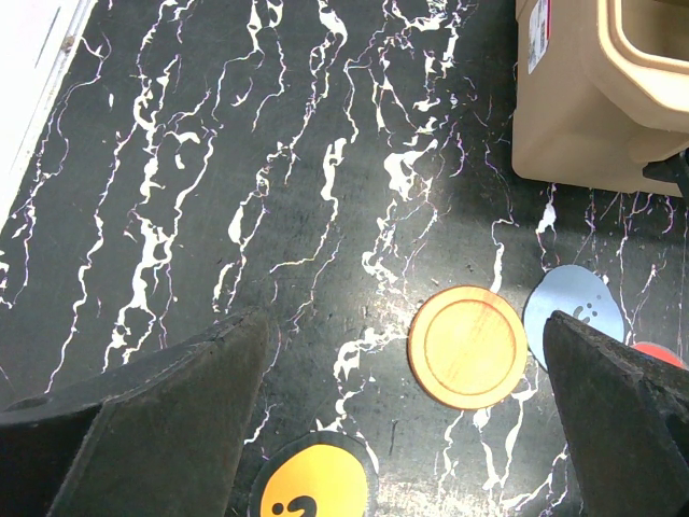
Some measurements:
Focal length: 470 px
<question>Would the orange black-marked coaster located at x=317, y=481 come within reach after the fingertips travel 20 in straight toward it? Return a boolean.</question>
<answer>true</answer>
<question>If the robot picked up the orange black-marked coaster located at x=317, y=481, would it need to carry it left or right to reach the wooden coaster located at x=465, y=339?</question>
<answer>right</answer>
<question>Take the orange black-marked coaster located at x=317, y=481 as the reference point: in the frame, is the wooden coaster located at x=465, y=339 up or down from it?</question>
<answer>up</answer>
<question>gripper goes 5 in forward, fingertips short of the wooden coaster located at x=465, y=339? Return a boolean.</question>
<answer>false</answer>
